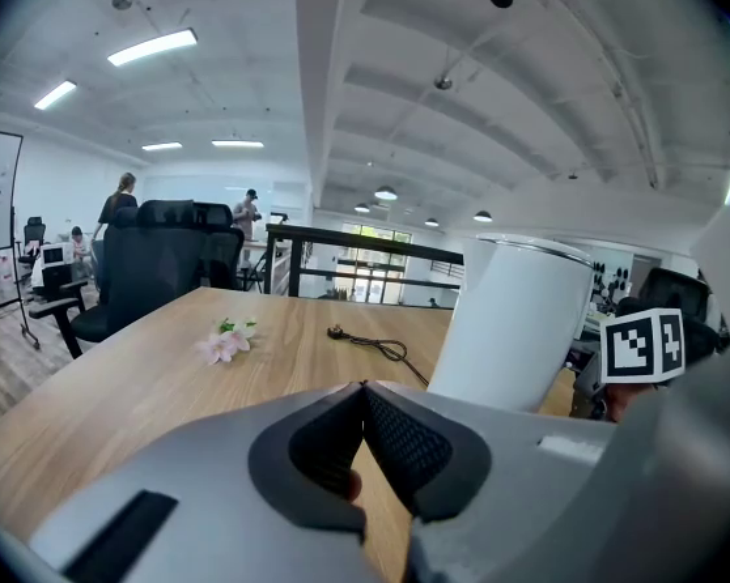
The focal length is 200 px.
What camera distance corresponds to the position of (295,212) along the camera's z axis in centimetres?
540.0

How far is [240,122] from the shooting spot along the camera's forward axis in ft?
10.64

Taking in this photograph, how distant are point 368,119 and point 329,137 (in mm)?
1121

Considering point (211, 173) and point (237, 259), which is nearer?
point (237, 259)

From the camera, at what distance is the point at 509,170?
409.8cm

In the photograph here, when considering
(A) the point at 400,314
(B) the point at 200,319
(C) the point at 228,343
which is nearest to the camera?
(C) the point at 228,343

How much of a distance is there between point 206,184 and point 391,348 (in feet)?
21.68

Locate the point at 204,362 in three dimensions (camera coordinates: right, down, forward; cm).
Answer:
(-27.4, 12.6, 27.6)

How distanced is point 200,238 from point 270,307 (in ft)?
2.78

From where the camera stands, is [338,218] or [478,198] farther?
[338,218]

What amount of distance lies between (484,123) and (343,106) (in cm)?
290.4

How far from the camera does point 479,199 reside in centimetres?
588.9

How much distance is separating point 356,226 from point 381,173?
233.9cm

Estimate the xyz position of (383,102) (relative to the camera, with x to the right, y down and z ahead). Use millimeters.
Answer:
(361, -3553, 2783)

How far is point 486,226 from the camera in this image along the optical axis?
18.996 ft

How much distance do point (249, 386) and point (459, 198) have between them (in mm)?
7570

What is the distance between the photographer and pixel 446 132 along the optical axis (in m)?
3.37

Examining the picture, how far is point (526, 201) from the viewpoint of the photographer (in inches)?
173.63

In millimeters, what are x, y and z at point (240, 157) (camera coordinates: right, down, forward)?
(-3365, -3557, 4079)

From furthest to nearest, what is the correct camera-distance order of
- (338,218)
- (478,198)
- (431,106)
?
1. (338,218)
2. (478,198)
3. (431,106)

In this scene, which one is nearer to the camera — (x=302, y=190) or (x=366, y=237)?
(x=366, y=237)

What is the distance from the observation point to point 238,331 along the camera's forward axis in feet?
1.08

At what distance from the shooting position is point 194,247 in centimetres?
89.6
